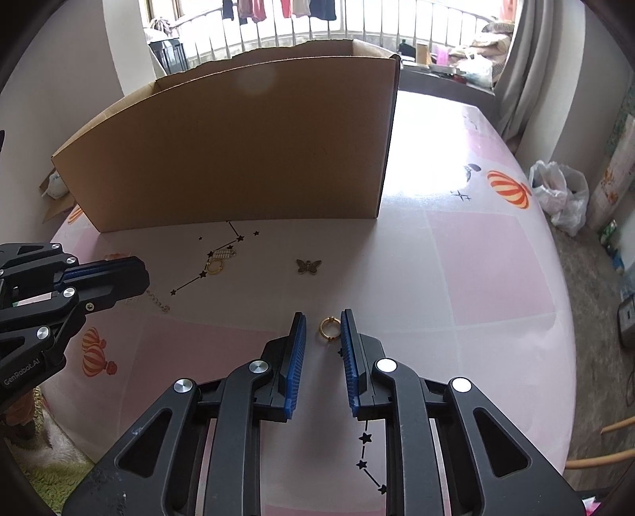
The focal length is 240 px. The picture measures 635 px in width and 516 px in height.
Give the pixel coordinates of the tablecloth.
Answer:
[476, 278]

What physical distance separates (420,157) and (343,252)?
0.489ft

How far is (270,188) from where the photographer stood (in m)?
0.151

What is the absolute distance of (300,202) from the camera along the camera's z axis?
0.162m

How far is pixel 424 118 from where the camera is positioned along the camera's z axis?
28.7 cm

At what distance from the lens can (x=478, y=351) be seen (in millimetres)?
112

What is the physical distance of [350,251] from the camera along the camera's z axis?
0.514 ft

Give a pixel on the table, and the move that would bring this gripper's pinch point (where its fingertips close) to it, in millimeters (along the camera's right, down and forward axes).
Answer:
(159, 302), offset (-115, -8, 11)

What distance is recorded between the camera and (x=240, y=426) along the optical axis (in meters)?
0.049

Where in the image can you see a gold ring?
(330, 328)

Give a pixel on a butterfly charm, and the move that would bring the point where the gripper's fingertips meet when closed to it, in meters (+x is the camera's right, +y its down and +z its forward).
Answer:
(309, 266), offset (-0.010, -0.034, 0.022)

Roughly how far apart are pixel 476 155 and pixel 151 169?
0.325 m

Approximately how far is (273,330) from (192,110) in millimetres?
130

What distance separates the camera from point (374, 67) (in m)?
0.085

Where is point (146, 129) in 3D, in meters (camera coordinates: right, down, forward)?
(-0.108, -0.080, 0.103)

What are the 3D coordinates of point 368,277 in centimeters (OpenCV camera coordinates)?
(2.7, 1.0, 14.5)

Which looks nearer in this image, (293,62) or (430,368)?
(293,62)

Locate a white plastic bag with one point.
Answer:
[564, 194]

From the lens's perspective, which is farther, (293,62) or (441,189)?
(441,189)

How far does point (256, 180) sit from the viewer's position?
0.145 meters

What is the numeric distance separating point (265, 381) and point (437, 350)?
92mm

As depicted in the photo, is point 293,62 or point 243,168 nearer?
point 293,62
